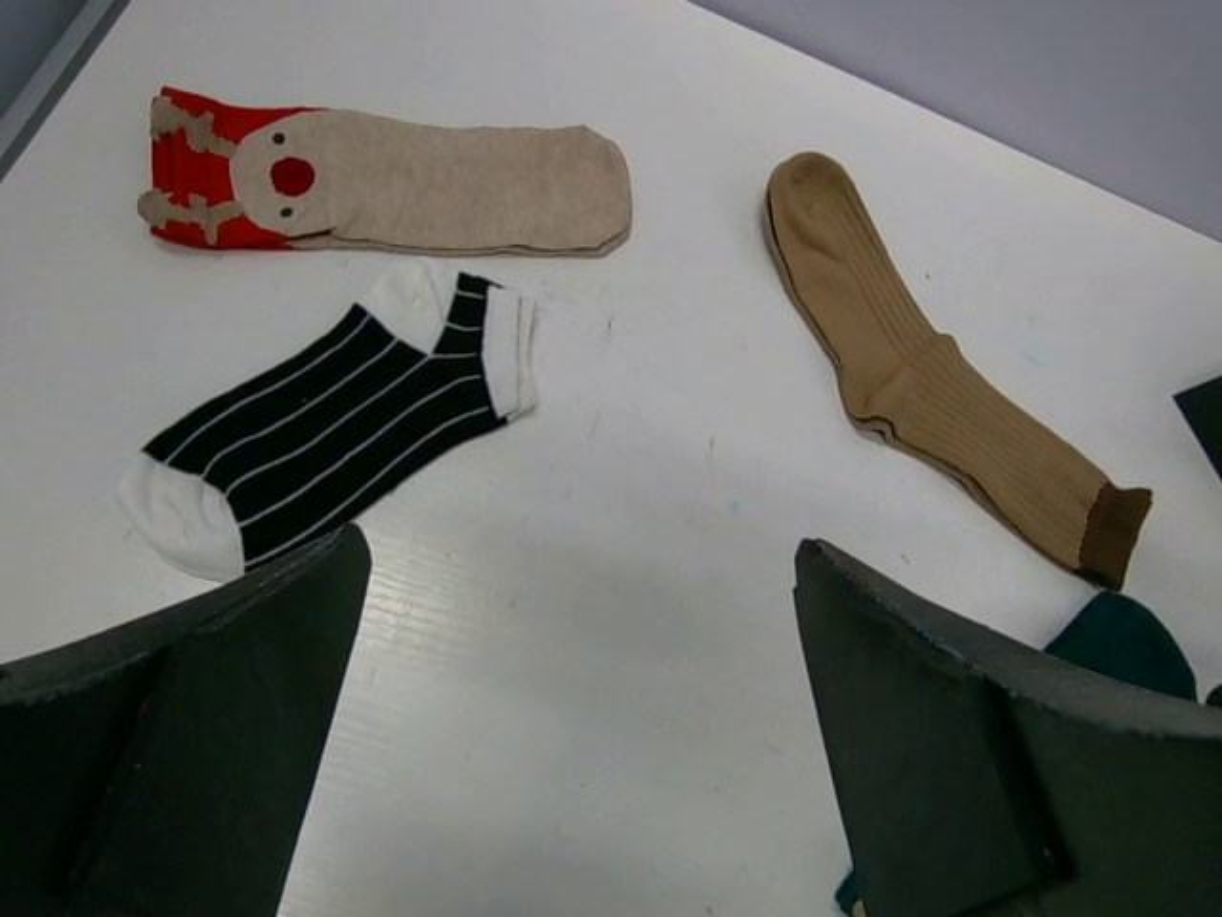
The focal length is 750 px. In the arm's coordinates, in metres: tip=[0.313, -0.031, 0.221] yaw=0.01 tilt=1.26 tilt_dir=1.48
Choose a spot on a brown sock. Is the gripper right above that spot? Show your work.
Brown sock: at (909, 390)
Where the gripper would land: (465, 661)
Offset right in the picture ≈ 0.244 m
Offset up in the picture ≈ 0.162 m
Picture right, in the arm's axes = (cos(yaw), sin(yaw)) = (cos(0.01), sin(0.01)) = (1.000, 0.010)
Picture up, in the arm's axes = (-sin(yaw), cos(yaw)) = (-0.010, 1.000)
Move = offset right × picture right + offset up × picture up = 0.244 × (1.000, 0.010) + 0.162 × (-0.010, 1.000) = (0.242, 0.164) m
New position = tip + move = (0.313, -0.031) + (0.242, 0.164) = (0.555, 0.133) m
Length of the move = √(0.242² + 0.164²) = 0.292 m
Lined up (within 0.02 m)? 0.292 ≥ 0.02, so no
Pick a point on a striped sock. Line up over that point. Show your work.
Striped sock: at (287, 457)
Where the gripper would land: (465, 661)
Offset right in the picture ≈ -0.088 m
Offset up in the picture ≈ 0.085 m
Picture right, in the arm's axes = (cos(yaw), sin(yaw)) = (cos(0.01), sin(0.01)) = (1.000, 0.010)
Picture up, in the arm's axes = (-sin(yaw), cos(yaw)) = (-0.010, 1.000)
Move = offset right × picture right + offset up × picture up = -0.088 × (1.000, 0.010) + 0.085 × (-0.010, 1.000) = (-0.089, 0.084) m
New position = tip + move = (0.313, -0.031) + (-0.089, 0.084) = (0.224, 0.053) m
Length of the move = √((-0.089)² + 0.084²) = 0.122 m
Lined up before moving (within 0.02 m)? 0.122 ≥ 0.02, so no
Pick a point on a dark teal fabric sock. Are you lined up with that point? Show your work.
Dark teal fabric sock: at (1114, 639)
Where the gripper would land: (465, 661)
Offset right in the picture ≈ 0.366 m
Offset up in the picture ≈ 0.024 m
Picture right, in the arm's axes = (cos(yaw), sin(yaw)) = (cos(0.01), sin(0.01)) = (1.000, 0.010)
Picture up, in the arm's axes = (-sin(yaw), cos(yaw)) = (-0.010, 1.000)
Move = offset right × picture right + offset up × picture up = 0.366 × (1.000, 0.010) + 0.024 × (-0.010, 1.000) = (0.366, 0.028) m
New position = tip + move = (0.313, -0.031) + (0.366, 0.028) = (0.679, -0.003) m
Length of the move = √(0.366² + 0.028²) = 0.367 m
Lined up (within 0.02 m)? 0.367 ≥ 0.02, so no
